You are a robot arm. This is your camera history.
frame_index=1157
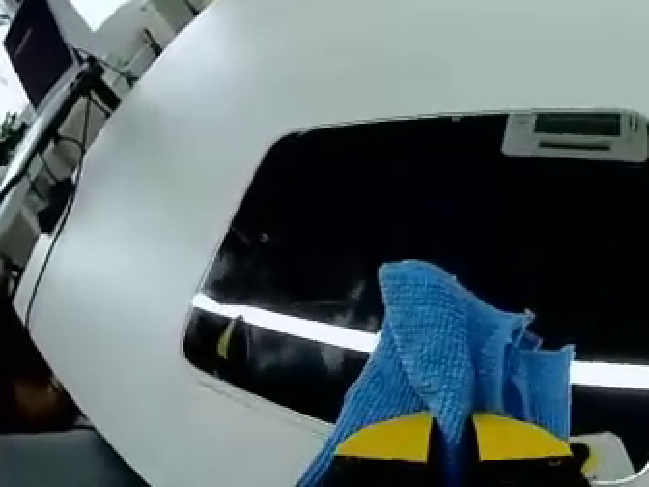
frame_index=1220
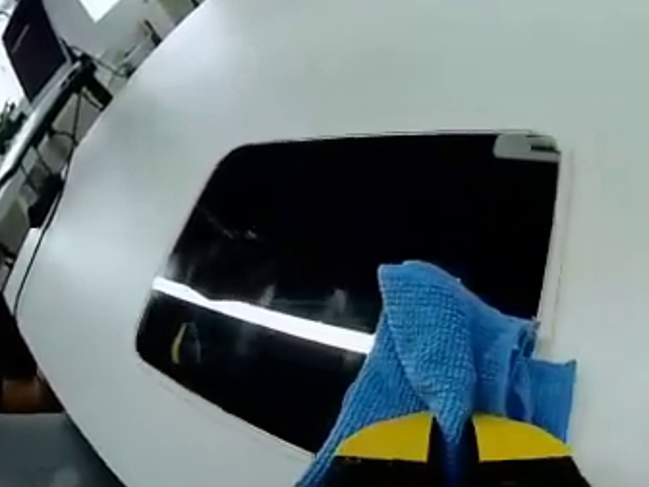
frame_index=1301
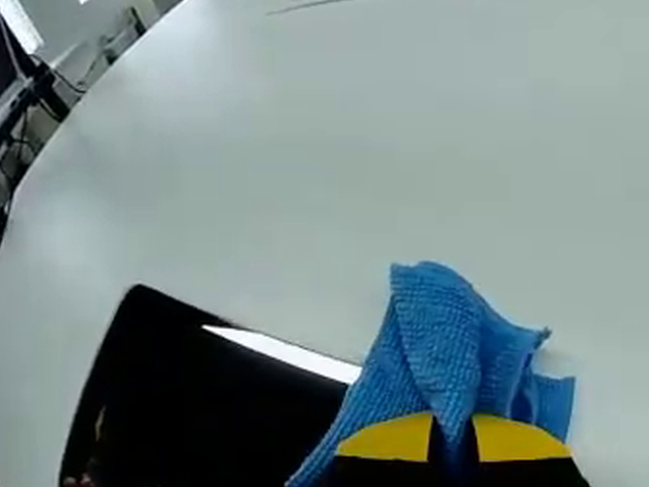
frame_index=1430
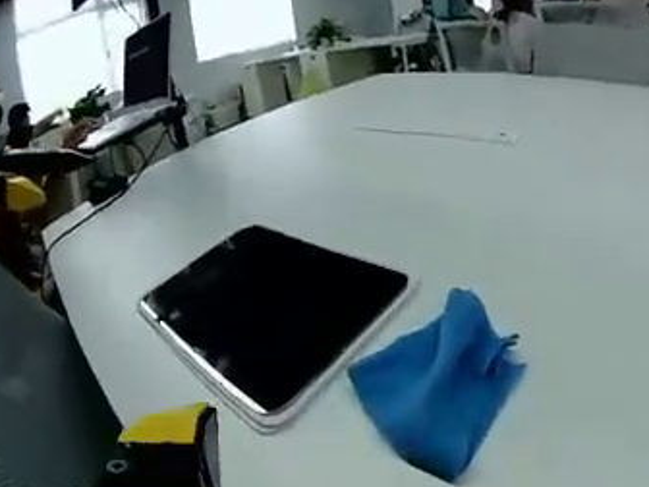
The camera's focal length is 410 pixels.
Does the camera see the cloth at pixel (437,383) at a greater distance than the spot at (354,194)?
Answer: No
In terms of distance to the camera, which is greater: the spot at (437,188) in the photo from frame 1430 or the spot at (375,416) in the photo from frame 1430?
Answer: The spot at (437,188) in the photo from frame 1430
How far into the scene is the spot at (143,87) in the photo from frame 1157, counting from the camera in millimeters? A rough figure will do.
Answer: 672mm
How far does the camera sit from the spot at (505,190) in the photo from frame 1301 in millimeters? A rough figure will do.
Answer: 171mm
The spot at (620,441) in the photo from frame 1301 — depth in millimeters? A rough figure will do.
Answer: 96mm
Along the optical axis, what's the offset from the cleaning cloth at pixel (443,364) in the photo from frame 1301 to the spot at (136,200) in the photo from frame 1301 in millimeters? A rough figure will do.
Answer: 204mm
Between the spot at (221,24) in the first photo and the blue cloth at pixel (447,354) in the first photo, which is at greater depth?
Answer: The spot at (221,24) in the first photo
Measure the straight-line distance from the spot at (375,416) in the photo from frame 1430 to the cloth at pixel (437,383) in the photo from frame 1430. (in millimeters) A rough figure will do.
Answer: 39mm
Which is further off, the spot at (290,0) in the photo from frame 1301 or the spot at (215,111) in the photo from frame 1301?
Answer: The spot at (290,0) in the photo from frame 1301
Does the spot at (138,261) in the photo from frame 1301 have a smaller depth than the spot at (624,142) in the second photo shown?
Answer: No
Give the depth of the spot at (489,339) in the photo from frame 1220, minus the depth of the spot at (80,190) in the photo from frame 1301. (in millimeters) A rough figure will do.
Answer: -280mm
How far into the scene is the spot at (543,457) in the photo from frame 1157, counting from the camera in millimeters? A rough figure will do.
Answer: 72mm
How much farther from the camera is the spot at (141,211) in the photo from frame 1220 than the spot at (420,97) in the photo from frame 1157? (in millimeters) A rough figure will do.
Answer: 109mm
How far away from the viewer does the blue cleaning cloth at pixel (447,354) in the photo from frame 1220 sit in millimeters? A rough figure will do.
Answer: 104mm
